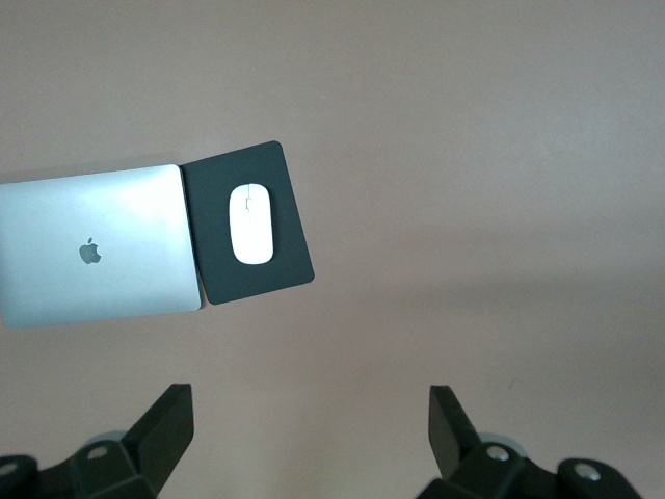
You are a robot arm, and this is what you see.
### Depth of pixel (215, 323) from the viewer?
It's about 60.1 centimeters away.

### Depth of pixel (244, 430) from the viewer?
It's about 62.3 centimeters away.

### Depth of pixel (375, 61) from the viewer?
It's about 55.1 centimeters away.

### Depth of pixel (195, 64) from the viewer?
It's about 55.5 centimeters away.

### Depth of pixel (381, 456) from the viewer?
It's about 62.6 centimeters away.

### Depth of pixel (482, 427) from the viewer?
It's about 61.7 centimeters away.

